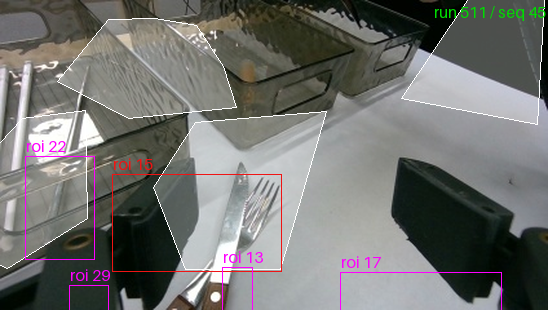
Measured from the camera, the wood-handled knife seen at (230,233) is 20.8 cm away.
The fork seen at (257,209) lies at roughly 23.2 cm from the camera.
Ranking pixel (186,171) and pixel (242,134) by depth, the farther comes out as pixel (242,134).
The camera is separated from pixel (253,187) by 24.9 cm.
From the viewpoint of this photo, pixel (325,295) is 19.1 cm away.
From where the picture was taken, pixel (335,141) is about 31.0 cm away.
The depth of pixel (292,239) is 21.8 cm.
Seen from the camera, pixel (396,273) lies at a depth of 20.9 cm.
